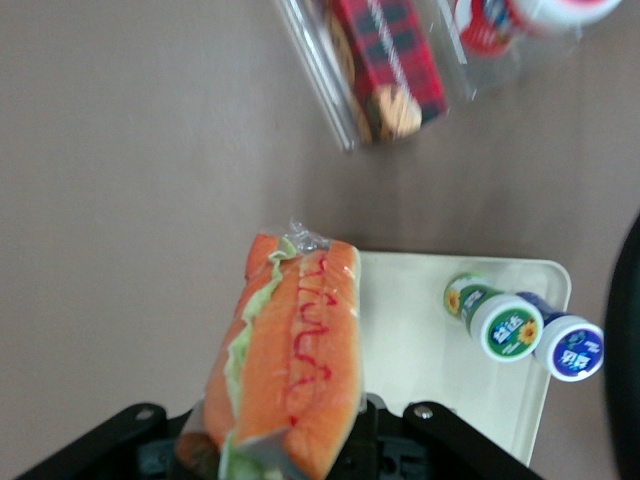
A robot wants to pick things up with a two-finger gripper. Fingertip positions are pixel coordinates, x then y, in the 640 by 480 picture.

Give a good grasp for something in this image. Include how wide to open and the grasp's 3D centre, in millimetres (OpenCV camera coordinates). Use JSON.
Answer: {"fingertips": [[463, 347], [522, 284]], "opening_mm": 76, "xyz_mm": [149, 67, 340]}

